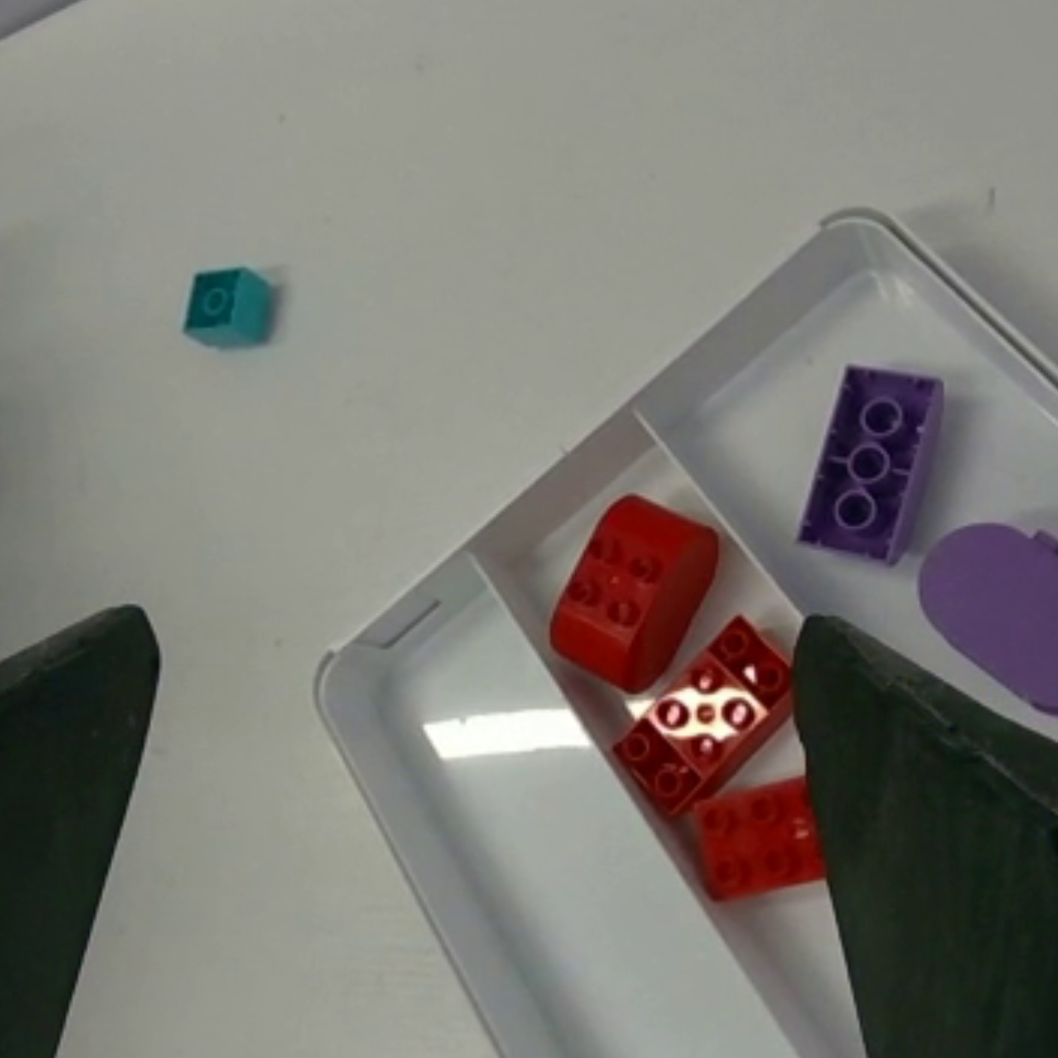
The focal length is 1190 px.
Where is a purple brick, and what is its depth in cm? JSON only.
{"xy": [879, 455], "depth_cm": 38.7}
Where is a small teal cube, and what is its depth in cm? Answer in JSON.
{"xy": [229, 314], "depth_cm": 54.4}
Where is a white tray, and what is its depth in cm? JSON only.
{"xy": [677, 1035], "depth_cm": 38.3}
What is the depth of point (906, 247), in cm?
38.7
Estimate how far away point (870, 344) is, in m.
0.41
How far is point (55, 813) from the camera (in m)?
0.12
